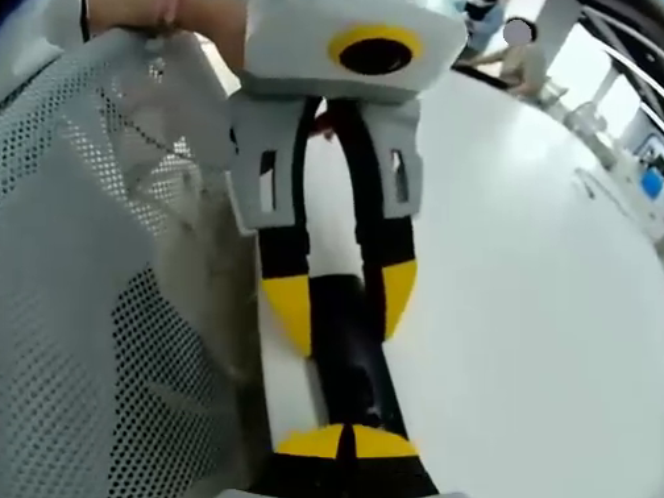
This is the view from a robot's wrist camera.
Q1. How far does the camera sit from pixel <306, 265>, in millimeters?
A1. ~123 mm.

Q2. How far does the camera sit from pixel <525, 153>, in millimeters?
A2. ~381 mm.

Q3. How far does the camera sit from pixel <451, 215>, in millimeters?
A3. ~231 mm.

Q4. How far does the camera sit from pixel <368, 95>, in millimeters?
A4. ~109 mm.

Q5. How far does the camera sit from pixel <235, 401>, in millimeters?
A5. ~141 mm.

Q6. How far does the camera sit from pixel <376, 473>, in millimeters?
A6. ~58 mm.

